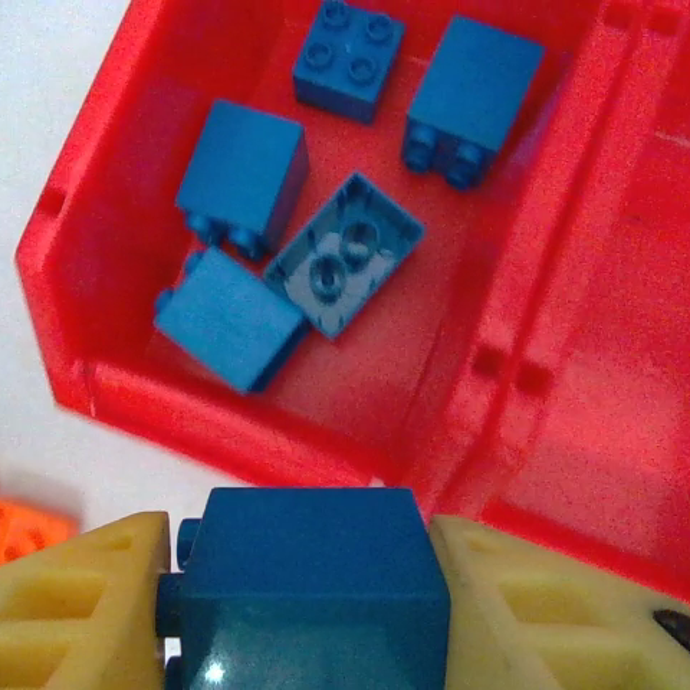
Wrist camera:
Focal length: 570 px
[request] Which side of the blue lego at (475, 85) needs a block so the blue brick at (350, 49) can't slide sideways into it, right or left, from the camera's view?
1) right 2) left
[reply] 2
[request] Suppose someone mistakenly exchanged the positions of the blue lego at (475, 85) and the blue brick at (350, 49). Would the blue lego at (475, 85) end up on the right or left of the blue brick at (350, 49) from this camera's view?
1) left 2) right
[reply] 1
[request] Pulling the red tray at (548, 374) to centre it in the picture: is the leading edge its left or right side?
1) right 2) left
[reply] 2
